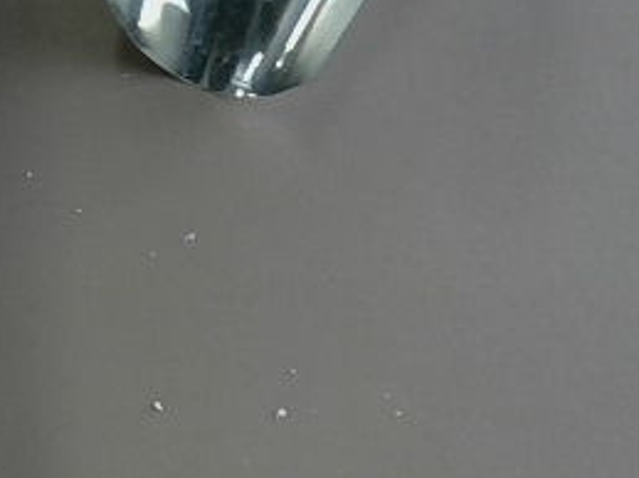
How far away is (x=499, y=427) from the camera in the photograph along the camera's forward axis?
1.221 ft

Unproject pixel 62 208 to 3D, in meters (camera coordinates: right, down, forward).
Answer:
(-0.081, -0.010, 0.362)

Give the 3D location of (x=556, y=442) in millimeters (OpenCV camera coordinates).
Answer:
(78, 67, 374)

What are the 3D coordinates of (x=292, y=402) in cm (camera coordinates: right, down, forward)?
(-0.9, 5.3, 36.7)

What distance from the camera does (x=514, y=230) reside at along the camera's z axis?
1.221ft

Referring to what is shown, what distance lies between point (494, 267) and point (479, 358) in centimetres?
3.0

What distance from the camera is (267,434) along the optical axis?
14.45 inches

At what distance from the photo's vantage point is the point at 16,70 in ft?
1.184

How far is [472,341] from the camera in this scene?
0.371 meters

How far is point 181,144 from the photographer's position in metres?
0.365

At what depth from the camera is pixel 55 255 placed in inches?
14.25

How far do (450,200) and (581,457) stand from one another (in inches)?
3.75

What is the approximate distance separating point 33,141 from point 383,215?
11.3cm

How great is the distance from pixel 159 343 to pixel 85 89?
0.084m

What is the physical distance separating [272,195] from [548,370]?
10.7 centimetres

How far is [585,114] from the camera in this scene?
37.3 cm

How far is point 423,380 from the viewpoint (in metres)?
0.370

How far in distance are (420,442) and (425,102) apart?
4.34 inches
